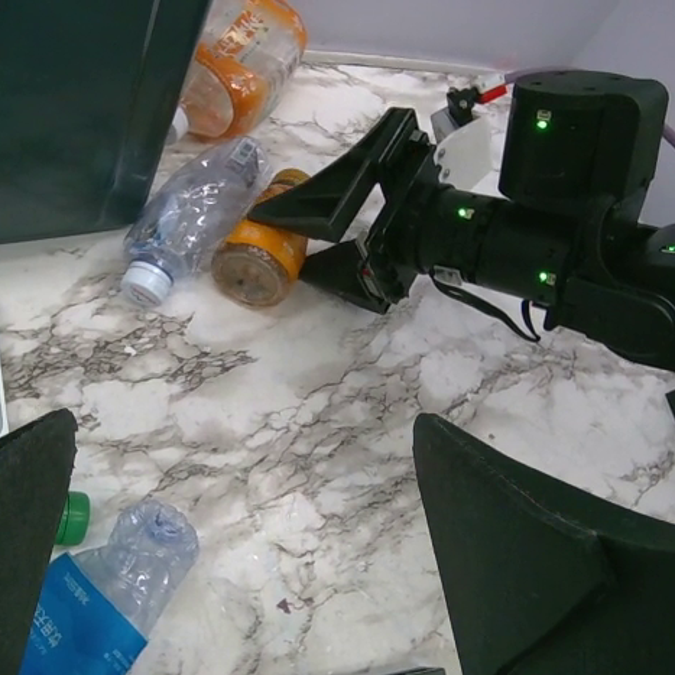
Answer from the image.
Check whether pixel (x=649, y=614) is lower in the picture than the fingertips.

yes

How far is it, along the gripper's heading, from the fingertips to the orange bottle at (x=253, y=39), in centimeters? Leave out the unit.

43.9

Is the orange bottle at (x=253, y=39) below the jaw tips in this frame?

no

